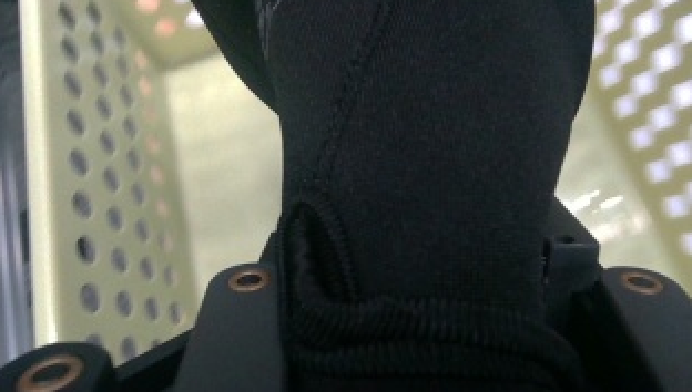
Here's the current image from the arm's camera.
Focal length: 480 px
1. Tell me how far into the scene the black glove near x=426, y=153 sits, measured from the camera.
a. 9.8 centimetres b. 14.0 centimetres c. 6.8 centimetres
c
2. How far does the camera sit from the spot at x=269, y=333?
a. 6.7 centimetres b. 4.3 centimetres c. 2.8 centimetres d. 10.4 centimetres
a
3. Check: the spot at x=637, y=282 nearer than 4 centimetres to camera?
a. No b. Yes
a
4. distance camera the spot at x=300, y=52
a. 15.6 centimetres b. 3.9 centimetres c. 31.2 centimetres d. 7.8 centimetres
d
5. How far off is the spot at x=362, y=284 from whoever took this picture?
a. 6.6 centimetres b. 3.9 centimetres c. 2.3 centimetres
a
